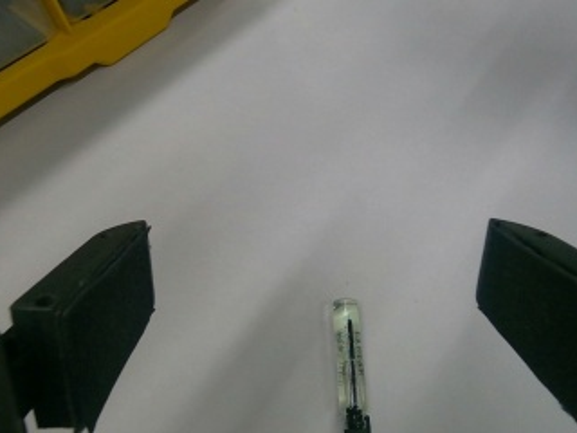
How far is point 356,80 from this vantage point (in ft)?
0.756

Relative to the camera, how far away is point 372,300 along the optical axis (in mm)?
164

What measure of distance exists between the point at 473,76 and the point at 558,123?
51 millimetres

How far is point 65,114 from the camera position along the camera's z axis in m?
0.218

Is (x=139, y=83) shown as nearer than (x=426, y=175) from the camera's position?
No

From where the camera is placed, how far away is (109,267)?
0.074m

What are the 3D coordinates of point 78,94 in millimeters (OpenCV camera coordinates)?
(-125, -73, 226)

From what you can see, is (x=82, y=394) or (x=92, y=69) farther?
(x=92, y=69)

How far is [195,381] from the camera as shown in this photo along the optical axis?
0.147 metres

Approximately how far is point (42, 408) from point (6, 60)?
212 millimetres

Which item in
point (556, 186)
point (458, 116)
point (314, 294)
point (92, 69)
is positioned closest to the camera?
point (314, 294)

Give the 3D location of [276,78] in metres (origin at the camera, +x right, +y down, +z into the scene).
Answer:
(-0.007, -0.082, 0.232)

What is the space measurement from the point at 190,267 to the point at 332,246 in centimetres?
6.4

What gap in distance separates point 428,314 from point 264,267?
2.77 inches

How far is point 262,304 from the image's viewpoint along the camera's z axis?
0.162 metres

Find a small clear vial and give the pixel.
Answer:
(345, 349)

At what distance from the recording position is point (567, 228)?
181 millimetres

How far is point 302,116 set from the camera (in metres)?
0.216
